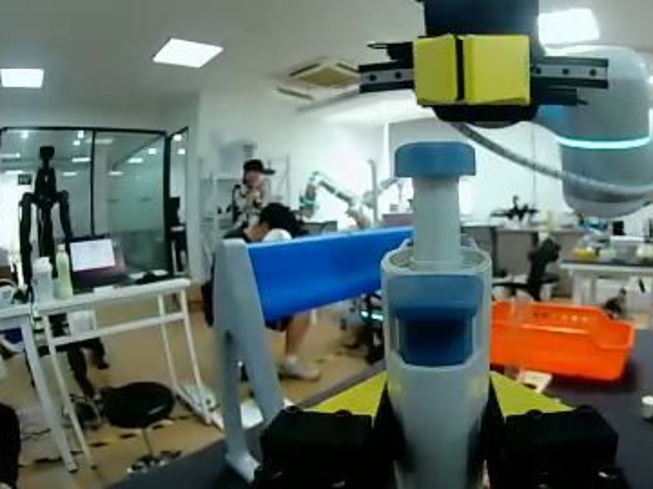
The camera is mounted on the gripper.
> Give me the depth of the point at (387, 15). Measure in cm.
About 272.7 cm.
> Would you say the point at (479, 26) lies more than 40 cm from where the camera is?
No.
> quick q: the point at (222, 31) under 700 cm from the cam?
Yes.
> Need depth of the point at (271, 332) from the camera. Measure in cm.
About 324.7 cm.
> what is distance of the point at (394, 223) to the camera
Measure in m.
About 2.556 m.
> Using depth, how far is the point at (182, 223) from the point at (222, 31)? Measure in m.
About 3.351 m.
